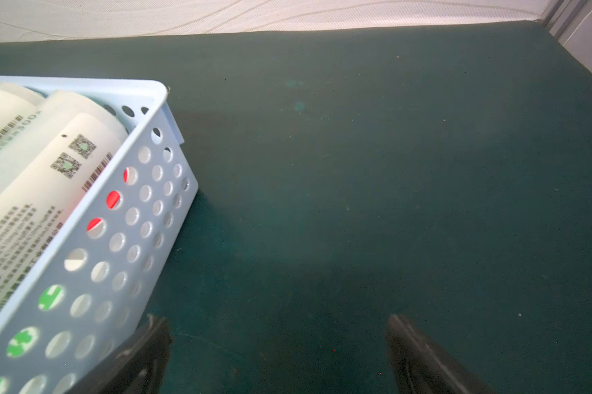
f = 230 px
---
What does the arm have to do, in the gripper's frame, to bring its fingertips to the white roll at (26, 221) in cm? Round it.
About 13 cm left, 3 cm up and 4 cm forward.
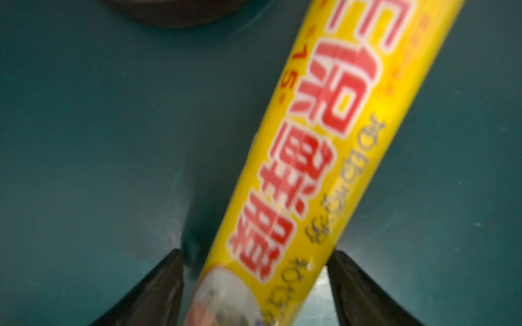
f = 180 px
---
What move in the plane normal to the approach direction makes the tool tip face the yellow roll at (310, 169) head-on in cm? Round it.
I'd say 2 cm right and 6 cm up.
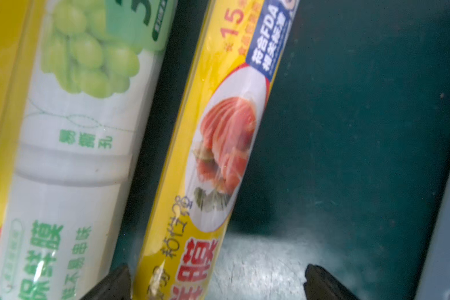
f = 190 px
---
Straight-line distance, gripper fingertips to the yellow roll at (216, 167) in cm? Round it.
Something like 5 cm.
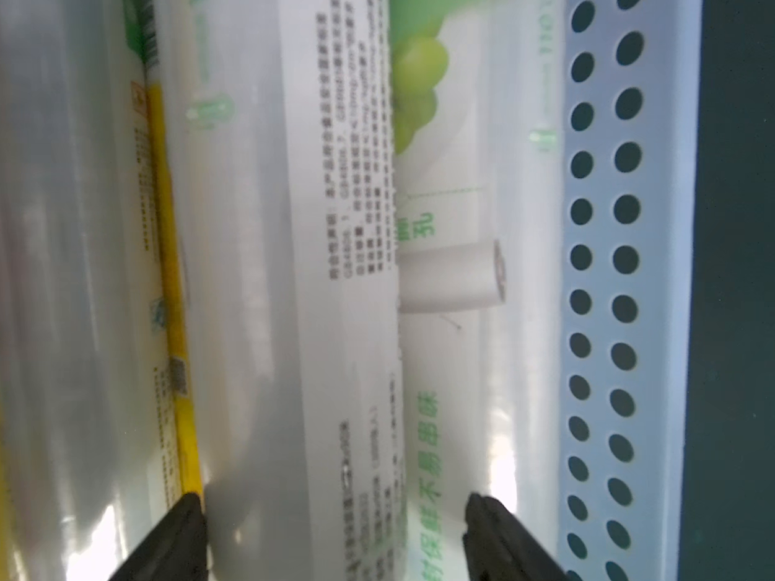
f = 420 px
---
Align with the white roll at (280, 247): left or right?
left
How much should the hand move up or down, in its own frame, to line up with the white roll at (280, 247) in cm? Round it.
Approximately 6 cm up.
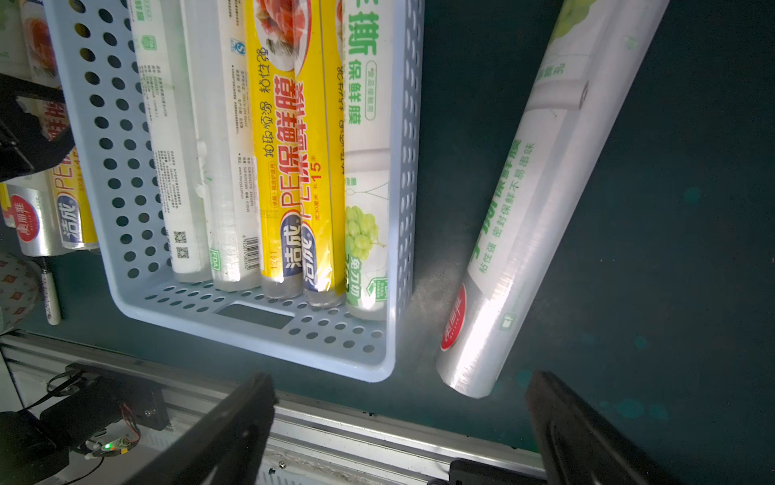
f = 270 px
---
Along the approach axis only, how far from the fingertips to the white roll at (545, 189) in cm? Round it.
Around 9 cm to go.
